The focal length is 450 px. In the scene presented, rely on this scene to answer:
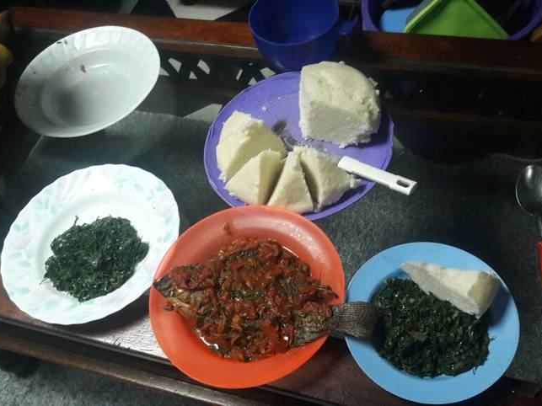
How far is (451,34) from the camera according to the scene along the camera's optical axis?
1082mm

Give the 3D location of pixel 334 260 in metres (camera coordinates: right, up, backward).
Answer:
(0.11, -0.10, -0.77)

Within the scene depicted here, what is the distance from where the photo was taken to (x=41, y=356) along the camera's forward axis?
97cm

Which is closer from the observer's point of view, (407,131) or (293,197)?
(293,197)

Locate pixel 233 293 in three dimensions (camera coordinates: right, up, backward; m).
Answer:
(-0.07, -0.16, -0.79)

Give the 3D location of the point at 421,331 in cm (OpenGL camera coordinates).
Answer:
(25, -21, -75)

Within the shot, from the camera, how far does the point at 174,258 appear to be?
81cm

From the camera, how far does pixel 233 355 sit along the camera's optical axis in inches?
28.9

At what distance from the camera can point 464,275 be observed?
2.38ft

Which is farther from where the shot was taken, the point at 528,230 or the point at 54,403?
the point at 54,403

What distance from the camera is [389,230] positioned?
118cm

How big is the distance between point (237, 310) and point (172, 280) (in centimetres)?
12

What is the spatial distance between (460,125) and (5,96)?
1103 mm

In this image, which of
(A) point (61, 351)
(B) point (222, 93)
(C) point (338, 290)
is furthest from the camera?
(B) point (222, 93)

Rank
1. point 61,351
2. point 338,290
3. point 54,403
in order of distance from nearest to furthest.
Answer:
point 338,290 → point 61,351 → point 54,403

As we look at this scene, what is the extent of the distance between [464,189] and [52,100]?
1028 millimetres

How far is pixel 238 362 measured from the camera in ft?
2.36

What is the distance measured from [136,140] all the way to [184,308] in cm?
58

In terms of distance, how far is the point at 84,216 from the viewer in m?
0.94

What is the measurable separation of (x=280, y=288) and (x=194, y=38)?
605 mm

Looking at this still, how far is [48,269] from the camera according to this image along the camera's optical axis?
86 cm

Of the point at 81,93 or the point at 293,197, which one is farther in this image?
the point at 81,93

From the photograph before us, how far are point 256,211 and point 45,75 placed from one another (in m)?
0.60
